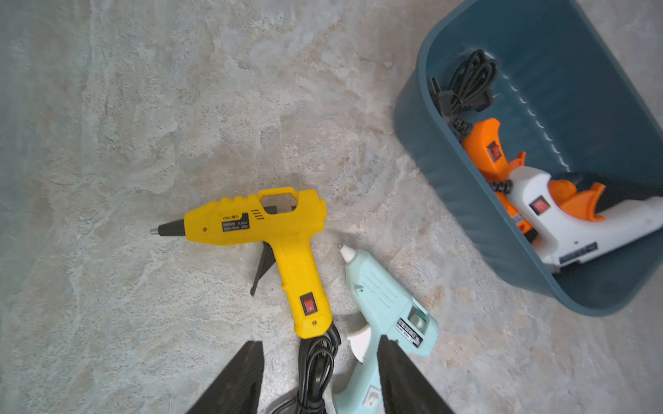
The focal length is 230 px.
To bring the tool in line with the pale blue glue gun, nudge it right.
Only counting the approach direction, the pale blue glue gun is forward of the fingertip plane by 7 centimeters.
